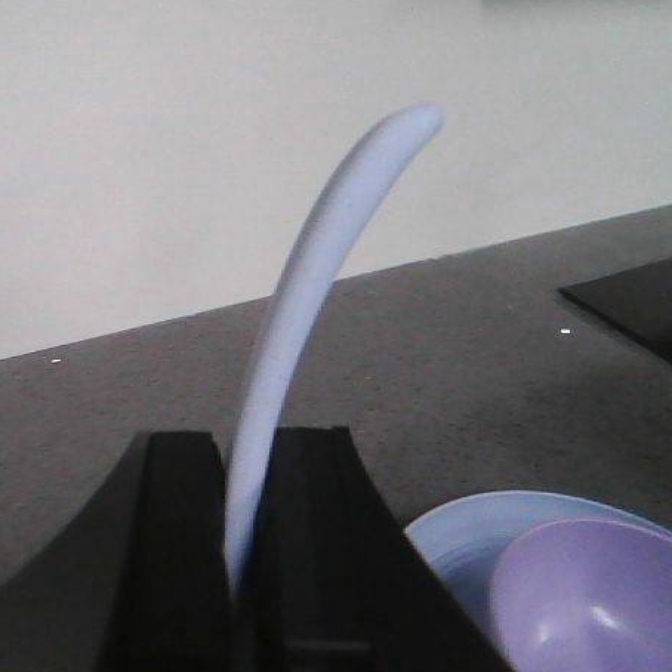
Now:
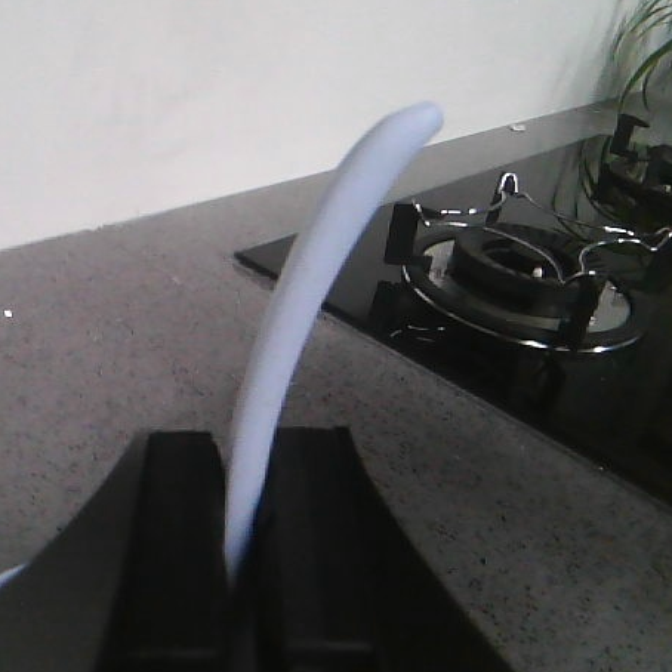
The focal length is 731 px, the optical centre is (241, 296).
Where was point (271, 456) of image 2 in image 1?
on the gripper
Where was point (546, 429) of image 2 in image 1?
out of view
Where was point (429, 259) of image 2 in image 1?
out of view
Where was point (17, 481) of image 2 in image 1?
[504, 441]
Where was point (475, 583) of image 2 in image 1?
out of view
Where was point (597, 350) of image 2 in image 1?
out of view
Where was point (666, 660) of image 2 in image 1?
out of view
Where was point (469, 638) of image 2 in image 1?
on the gripper
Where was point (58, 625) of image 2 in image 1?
on the gripper
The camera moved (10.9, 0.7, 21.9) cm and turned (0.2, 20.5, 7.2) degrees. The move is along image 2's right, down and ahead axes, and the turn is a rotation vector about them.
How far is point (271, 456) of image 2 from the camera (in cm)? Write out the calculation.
Match in image 1: it moves with the camera, so can't triangulate
Depth ≈ 11.1 cm
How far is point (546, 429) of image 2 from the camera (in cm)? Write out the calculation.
Match in image 1: out of view, so can't triangulate
Depth ≈ 42.6 cm
